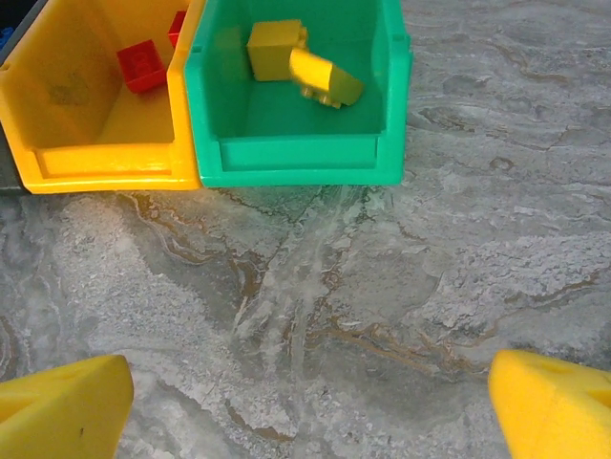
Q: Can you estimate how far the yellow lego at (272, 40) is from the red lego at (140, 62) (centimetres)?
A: Somewhere around 11.3cm.
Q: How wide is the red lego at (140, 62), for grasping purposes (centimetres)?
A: I'd put it at 3.3cm.
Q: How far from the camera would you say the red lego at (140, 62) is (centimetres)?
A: Somewhere near 30.5cm.
